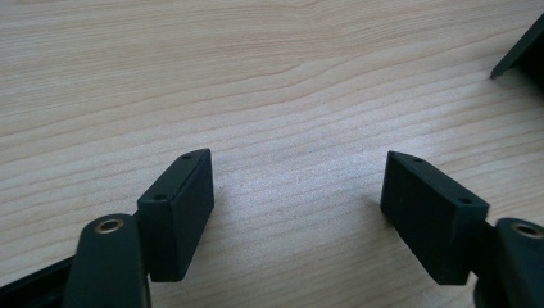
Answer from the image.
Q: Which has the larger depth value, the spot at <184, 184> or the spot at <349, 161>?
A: the spot at <349, 161>
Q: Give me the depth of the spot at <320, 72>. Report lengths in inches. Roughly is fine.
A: 6 inches
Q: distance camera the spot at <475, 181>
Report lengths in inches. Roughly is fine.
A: 5 inches
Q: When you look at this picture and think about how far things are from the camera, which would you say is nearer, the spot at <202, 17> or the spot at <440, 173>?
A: the spot at <440, 173>
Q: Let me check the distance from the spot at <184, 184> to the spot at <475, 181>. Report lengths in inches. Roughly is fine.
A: 5 inches
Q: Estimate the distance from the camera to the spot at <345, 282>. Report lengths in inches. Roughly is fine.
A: 4 inches
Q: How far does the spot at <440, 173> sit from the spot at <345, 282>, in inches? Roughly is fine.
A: 2 inches
